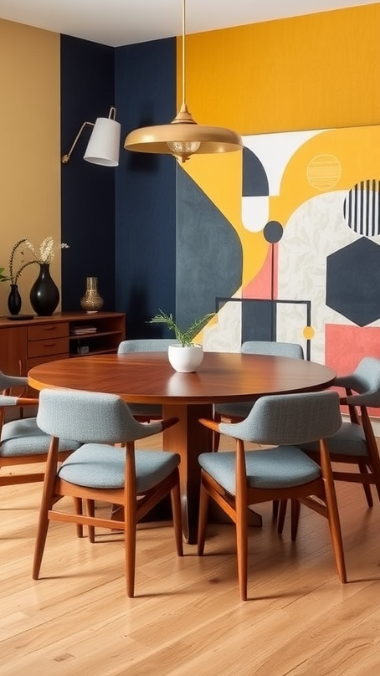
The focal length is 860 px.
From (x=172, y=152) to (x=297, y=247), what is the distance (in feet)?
7.64

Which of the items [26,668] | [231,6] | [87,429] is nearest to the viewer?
[26,668]

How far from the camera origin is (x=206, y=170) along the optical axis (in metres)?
6.45

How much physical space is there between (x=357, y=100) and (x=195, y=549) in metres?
3.49

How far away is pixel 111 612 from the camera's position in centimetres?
303

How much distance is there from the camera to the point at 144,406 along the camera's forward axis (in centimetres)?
421

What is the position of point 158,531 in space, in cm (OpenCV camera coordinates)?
(-14, 86, 387)

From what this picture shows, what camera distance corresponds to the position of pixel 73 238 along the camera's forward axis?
6847 mm

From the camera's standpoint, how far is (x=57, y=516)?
326 centimetres

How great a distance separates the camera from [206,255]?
21.3ft

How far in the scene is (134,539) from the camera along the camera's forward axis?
314cm

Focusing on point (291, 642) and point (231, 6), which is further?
point (231, 6)

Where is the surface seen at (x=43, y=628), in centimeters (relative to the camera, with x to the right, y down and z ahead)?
(-49, 97, 289)

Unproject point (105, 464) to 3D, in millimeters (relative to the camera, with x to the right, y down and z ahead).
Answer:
(-331, 493, 3365)

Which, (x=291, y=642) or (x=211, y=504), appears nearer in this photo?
(x=291, y=642)

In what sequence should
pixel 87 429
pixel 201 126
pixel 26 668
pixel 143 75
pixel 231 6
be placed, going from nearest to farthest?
pixel 26 668, pixel 87 429, pixel 201 126, pixel 231 6, pixel 143 75

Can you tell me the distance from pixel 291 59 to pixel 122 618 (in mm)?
4366

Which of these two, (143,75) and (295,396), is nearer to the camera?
(295,396)

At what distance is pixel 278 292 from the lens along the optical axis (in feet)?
20.1

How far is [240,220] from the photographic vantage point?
629 cm

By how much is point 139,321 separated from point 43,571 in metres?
3.88

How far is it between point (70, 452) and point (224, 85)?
3.71m

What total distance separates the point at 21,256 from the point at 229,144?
2.98 meters
